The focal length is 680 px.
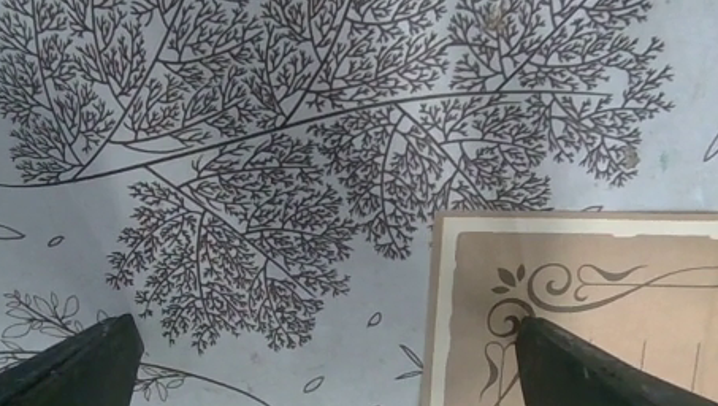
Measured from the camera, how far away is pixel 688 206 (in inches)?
5.73

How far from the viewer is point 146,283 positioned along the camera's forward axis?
145mm

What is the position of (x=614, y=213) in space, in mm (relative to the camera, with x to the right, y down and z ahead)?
(53, 2, 145)

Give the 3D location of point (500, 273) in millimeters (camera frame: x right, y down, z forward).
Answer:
(30, 15, 148)

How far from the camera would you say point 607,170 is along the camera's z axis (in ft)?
0.467

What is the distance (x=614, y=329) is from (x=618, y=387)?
57 millimetres

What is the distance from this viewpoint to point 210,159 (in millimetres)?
138

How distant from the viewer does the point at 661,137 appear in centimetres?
14.1

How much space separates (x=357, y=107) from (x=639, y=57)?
5.6 centimetres

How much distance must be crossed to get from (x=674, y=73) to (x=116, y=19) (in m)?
0.109

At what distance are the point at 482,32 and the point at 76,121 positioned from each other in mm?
81

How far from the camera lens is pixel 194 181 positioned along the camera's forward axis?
0.139 metres

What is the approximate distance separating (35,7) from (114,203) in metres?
0.040

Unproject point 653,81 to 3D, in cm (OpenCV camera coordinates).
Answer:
(5.8, -2.4, 13.8)

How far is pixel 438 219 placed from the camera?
0.144 metres

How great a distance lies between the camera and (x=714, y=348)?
156mm

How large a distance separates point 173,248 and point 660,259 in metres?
0.104

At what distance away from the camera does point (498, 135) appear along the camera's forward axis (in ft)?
0.457
